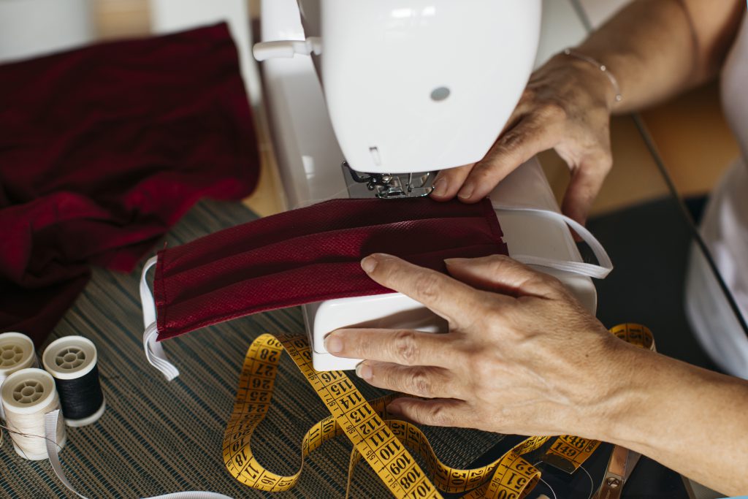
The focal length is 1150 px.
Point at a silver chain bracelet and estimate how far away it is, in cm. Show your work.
Pixel: (599, 67)
Opposite edges: (564, 49), (622, 96)
Size in the image = √((622 - 564)² + (96 - 49)²) = 75 px
Actual size ≈ 4.9 cm
Distance from the camera = focal length · actual size / size in the image = 1150 · 4.9 / 75 = 75.1 cm
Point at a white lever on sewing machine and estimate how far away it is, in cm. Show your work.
Pixel: (287, 48)
Opposite edges: (252, 52), (321, 44)
Size in the image = √((321 - 252)² + (52 - 44)²) = 69 px
Actual size ≈ 3.7 cm
Distance from the camera = focal length · actual size / size in the image = 1150 · 3.7 / 69 = 61.7 cm
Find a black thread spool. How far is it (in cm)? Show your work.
Pixel: (75, 378)
Opposite edges: (64, 336), (88, 424)
Size in the image = √((88 - 64)² + (424 - 336)²) = 91 px
Actual size ≈ 4.9 cm
Distance from the camera = focal length · actual size / size in the image = 1150 · 4.9 / 91 = 61.9 cm
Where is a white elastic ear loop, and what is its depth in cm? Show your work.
Pixel: (152, 329)
Opposite edges: (146, 261), (166, 380)
Size in the image = √((166 - 146)² + (380 - 261)²) = 121 px
Actual size ≈ 6.8 cm
Distance from the camera = focal length · actual size / size in the image = 1150 · 6.8 / 121 = 64.6 cm
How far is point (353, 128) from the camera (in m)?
0.571
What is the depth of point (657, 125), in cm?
88.9
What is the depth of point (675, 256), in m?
0.830
